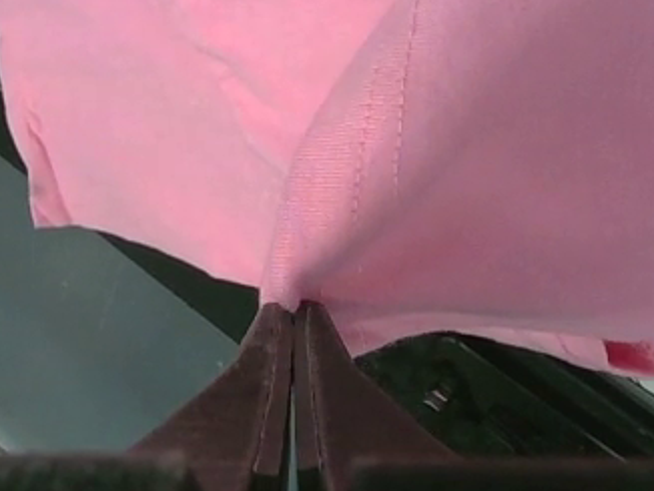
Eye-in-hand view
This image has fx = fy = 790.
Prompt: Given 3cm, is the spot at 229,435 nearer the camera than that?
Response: no

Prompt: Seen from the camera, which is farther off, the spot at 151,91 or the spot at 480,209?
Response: the spot at 151,91

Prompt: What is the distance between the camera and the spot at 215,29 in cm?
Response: roughly 29.3cm

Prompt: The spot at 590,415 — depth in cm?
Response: roughly 29.0cm

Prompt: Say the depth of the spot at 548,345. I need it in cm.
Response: roughly 26.0cm

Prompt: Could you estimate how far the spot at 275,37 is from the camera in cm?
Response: roughly 27.9cm

